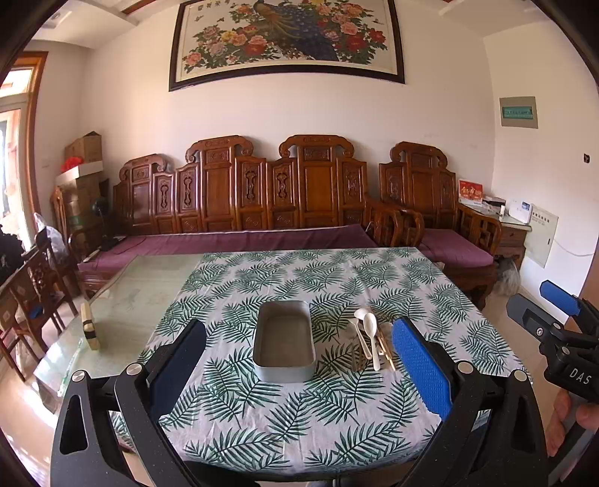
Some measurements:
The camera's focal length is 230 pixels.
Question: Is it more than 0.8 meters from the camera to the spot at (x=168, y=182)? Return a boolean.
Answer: True

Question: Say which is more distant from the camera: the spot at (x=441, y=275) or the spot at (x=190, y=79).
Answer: The spot at (x=190, y=79).

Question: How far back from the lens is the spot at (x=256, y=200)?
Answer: 1.56 meters.

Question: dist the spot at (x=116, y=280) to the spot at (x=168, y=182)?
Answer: 1.04 meters.

